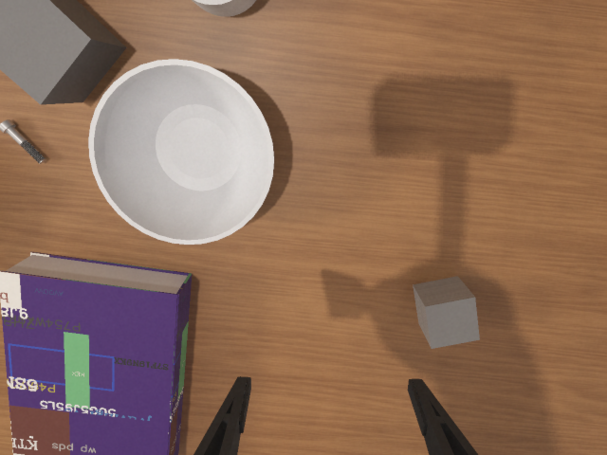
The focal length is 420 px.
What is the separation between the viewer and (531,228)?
312 millimetres

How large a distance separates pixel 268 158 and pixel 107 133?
0.101m

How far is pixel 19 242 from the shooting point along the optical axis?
12.44 inches

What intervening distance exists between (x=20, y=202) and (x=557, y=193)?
15.35 inches

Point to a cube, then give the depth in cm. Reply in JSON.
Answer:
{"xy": [55, 49], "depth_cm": 23.0}

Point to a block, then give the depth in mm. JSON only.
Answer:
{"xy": [446, 312], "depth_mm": 295}

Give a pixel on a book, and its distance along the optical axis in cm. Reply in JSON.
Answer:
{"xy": [94, 355], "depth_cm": 30.5}

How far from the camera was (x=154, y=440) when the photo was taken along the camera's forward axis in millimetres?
329

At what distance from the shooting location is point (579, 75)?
0.916 feet

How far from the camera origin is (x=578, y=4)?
0.873ft

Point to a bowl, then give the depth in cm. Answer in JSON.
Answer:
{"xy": [181, 152], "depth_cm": 29.1}

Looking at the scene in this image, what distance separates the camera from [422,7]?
0.267m

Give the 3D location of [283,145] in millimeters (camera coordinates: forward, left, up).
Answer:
(294, 14, 57)

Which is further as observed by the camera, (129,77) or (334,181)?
(334,181)

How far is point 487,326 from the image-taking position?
338mm

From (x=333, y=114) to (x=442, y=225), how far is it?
0.115 meters

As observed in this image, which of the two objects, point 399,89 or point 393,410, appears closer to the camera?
point 399,89

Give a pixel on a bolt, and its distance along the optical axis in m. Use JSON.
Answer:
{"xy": [21, 140], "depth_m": 0.286}

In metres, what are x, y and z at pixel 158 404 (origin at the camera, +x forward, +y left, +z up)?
(0.318, 0.109, -0.134)

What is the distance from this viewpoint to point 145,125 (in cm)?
27.9

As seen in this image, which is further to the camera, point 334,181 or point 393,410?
point 393,410

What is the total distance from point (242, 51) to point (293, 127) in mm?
59
